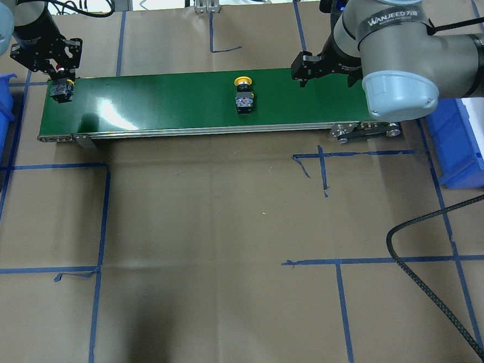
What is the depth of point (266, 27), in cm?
104.1
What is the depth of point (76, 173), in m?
0.892
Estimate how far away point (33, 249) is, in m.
0.823
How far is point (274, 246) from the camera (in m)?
0.797
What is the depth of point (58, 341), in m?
0.743
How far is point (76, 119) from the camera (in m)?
0.868
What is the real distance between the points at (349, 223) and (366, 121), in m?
0.224
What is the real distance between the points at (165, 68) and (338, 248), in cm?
60.3
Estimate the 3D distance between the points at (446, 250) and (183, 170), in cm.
57.0
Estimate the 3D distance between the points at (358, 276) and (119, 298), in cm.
48.3
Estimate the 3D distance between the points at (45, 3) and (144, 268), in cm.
52.5
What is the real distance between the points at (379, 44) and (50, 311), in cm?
74.6
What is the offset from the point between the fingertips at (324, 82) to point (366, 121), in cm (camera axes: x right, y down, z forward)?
11.8, 6.6, 8.7
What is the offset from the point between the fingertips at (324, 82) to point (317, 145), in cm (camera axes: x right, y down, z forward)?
2.8, 11.5, 13.8
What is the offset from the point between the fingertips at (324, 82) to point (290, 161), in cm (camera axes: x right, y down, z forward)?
-3.7, 15.2, 12.9
